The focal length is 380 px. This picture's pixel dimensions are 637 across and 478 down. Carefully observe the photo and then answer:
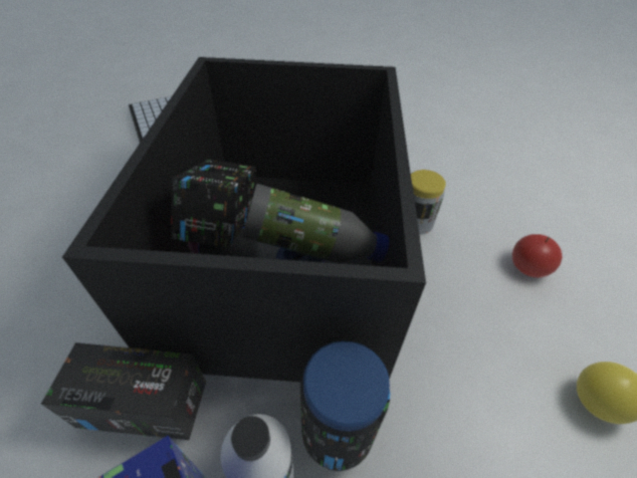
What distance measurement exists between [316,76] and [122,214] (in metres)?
0.36

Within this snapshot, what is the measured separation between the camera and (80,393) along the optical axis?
0.38 metres

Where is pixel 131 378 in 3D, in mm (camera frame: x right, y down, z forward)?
(-192, 144, 395)

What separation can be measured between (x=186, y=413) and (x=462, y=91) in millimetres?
965

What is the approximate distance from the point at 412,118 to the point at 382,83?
0.34m

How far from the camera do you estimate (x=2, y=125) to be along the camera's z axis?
0.85m

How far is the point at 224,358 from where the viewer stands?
43.8cm

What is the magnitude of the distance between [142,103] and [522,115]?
895mm

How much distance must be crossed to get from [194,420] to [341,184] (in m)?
0.46

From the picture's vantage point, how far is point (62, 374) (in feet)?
1.30

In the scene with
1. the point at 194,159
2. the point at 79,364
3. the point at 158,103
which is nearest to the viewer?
the point at 79,364

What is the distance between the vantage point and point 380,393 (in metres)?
0.32

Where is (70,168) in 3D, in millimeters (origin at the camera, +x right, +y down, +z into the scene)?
(-484, -137, 749)

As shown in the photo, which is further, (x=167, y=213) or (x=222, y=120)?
(x=222, y=120)

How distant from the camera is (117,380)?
0.39 metres

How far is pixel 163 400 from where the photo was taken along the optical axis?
38.0cm

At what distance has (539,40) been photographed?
1.24m

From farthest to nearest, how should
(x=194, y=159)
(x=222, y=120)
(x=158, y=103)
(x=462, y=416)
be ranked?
(x=158, y=103)
(x=222, y=120)
(x=194, y=159)
(x=462, y=416)

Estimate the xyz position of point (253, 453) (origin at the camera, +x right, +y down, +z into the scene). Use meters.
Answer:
(-0.050, 0.164, 0.294)

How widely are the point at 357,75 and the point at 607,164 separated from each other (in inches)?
22.98

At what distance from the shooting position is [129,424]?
15.83 inches

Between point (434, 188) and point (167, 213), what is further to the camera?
point (434, 188)

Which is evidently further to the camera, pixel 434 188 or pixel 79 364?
pixel 434 188
